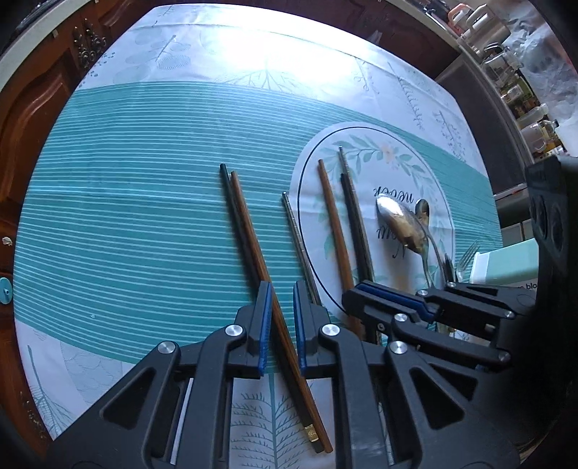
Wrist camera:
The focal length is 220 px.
camera range to the point at x=318, y=157	24.1 centimetres
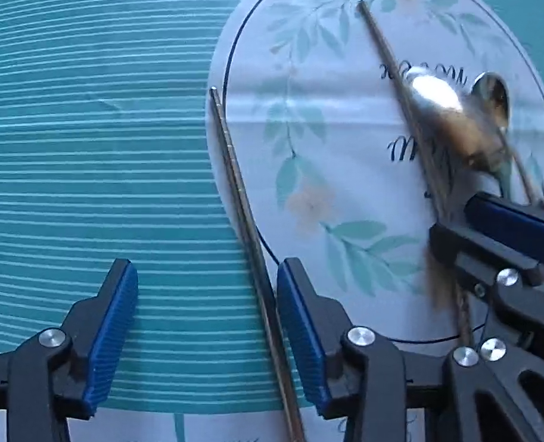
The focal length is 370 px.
camera range to the point at x=55, y=140	15.7 centimetres
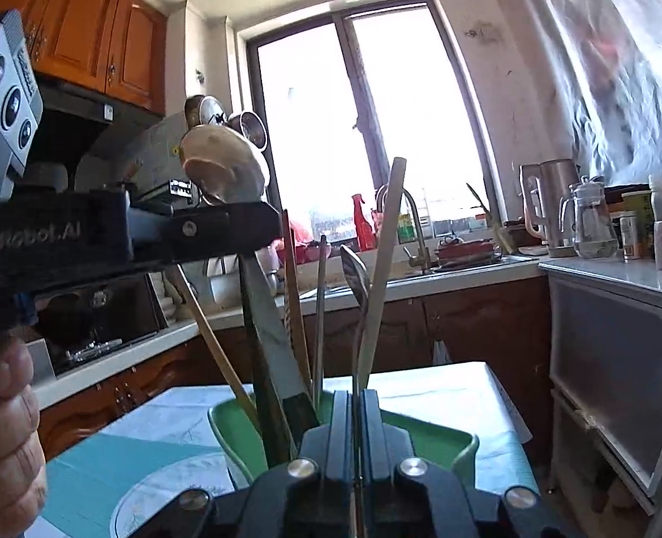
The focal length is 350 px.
camera range to the point at x=84, y=259	10.2 centimetres
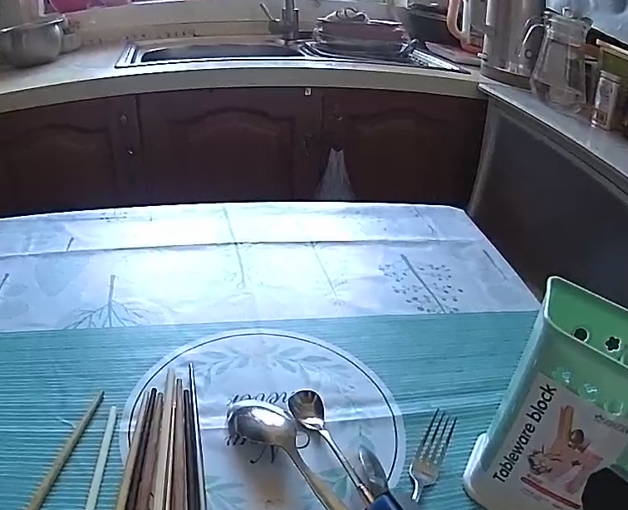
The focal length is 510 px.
camera range to the point at x=500, y=365	53.8 centimetres
